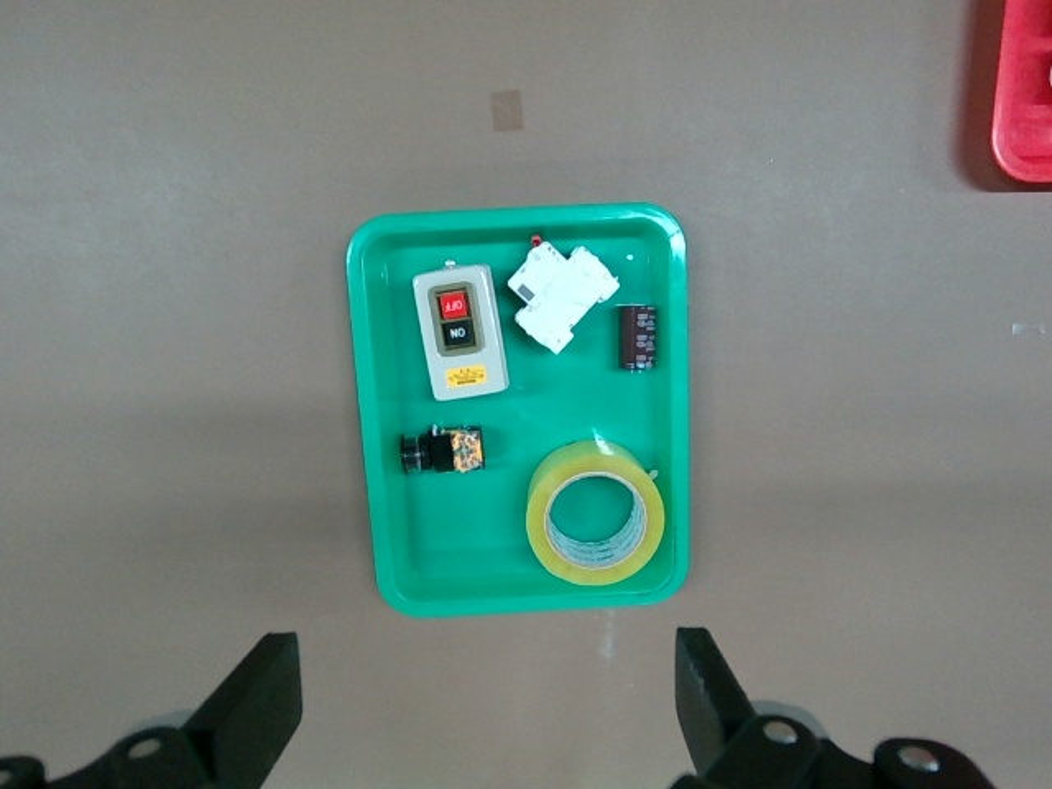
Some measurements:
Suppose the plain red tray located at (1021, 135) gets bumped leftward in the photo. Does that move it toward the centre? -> Yes
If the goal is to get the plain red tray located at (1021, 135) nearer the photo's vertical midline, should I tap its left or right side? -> Right
